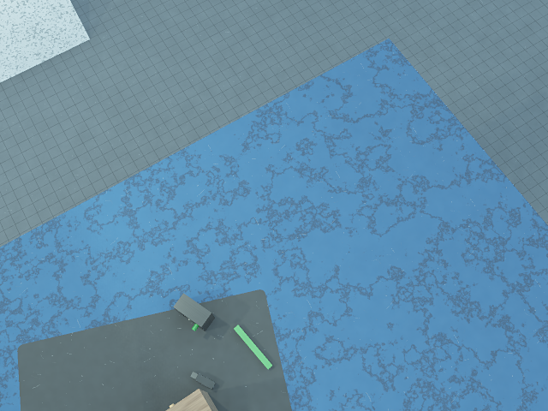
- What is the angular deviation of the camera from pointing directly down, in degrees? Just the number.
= 22
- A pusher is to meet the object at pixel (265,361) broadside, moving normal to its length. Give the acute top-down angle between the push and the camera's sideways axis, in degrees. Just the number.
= 38
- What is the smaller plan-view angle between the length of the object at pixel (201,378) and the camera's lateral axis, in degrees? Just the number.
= 27
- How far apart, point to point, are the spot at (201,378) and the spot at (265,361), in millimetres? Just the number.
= 117
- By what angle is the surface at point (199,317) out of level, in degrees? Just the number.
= 0
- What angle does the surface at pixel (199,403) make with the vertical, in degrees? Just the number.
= 89
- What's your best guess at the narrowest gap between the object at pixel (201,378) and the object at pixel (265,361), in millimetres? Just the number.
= 85
